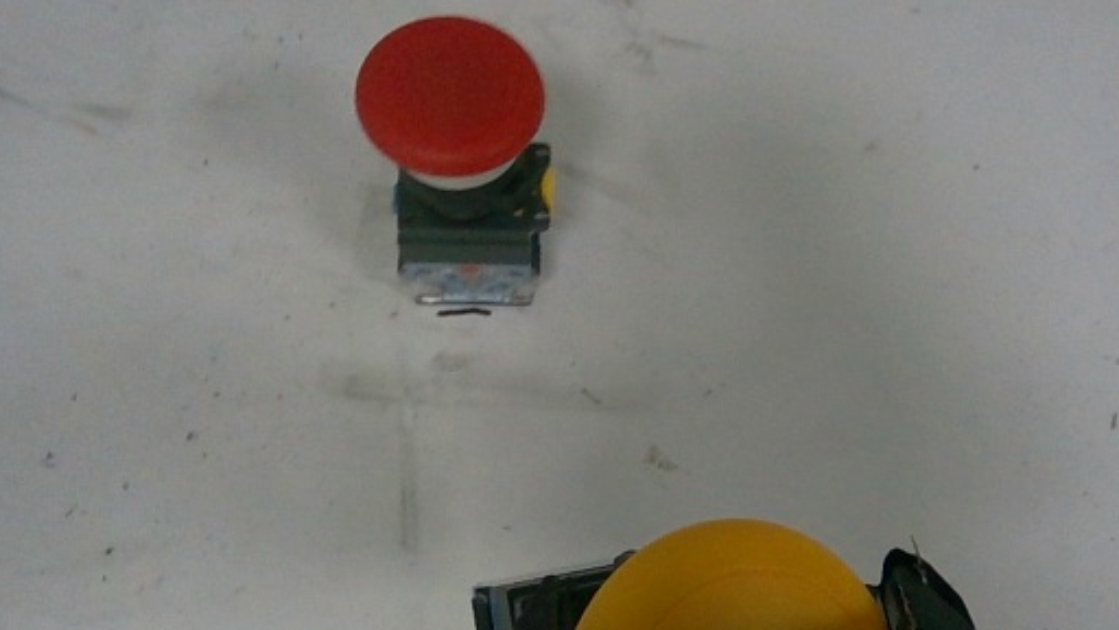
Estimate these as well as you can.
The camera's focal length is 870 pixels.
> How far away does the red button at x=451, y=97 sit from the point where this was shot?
18cm
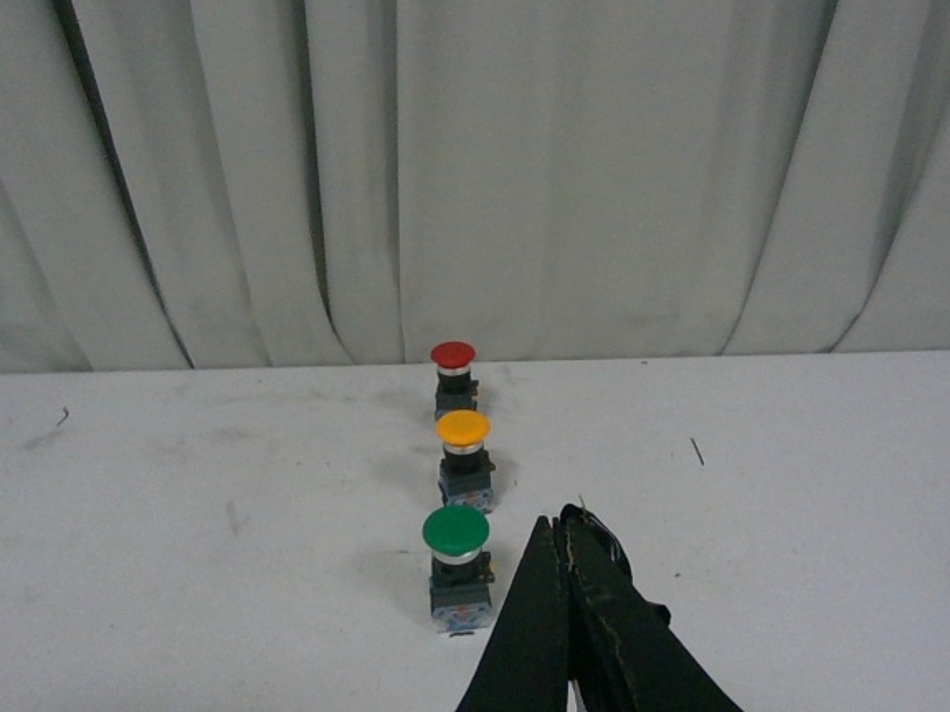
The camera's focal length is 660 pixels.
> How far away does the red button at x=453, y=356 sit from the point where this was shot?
55cm
